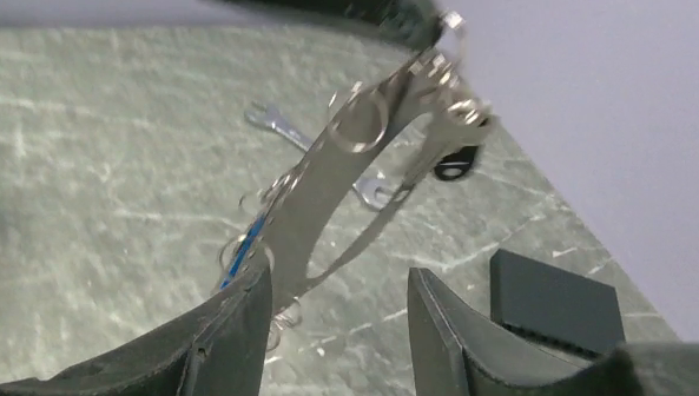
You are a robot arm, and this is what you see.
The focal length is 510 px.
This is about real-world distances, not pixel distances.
- I'm wondering how far the spot at (x=528, y=105) is from the spot at (x=459, y=185). No need to be exact. Spell it out.
- twenty centimetres
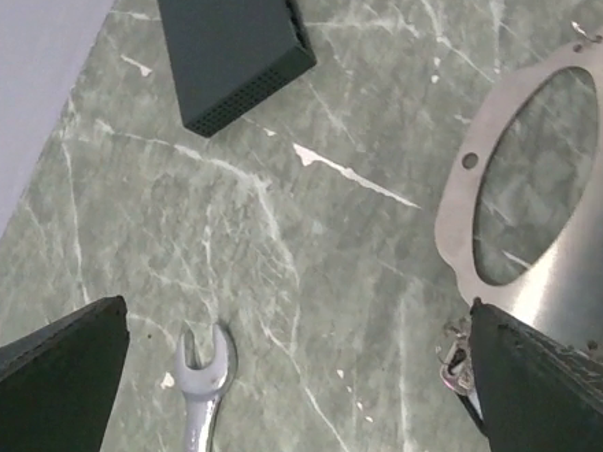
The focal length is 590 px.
- I'm wondering how far the spot at (x=484, y=380) is from the spot at (x=570, y=325). No need to be exact. Spell it out.
- sixteen centimetres
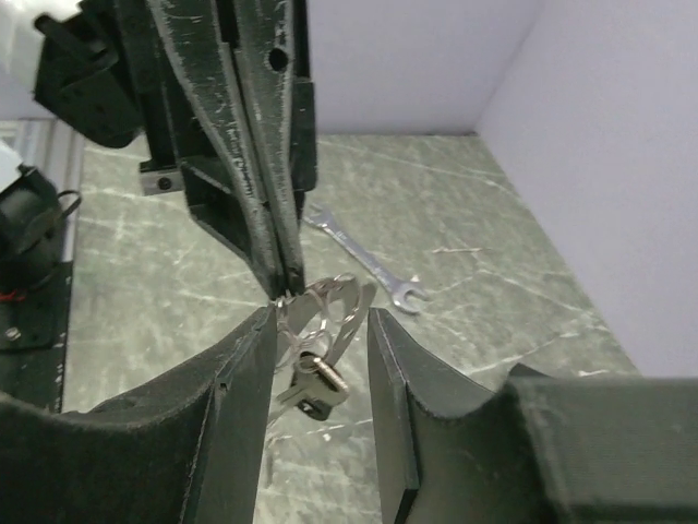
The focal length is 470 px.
- I'm wondering how far the spot at (x=40, y=382) is from the spot at (x=1, y=31). No need to be exact. Spell it out.
- thirty-five centimetres
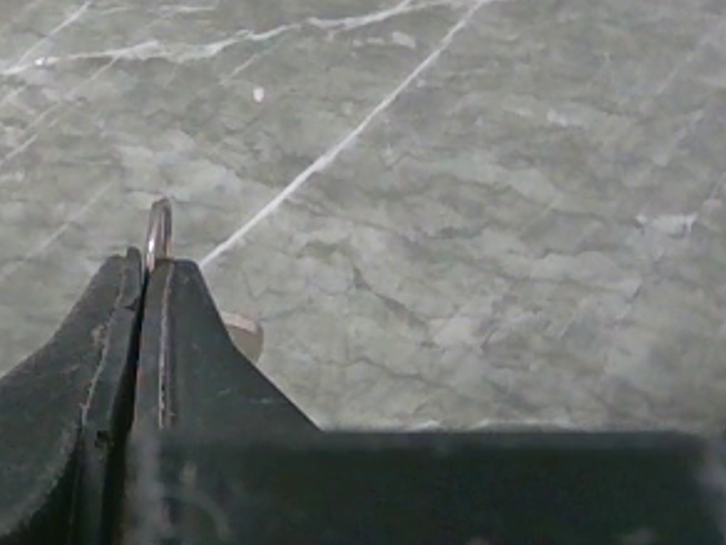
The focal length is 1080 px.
- I'm wondering how far the spot at (x=704, y=26) is from the spot at (x=70, y=155). No need to be exact. Spell it out.
- twenty-two centimetres
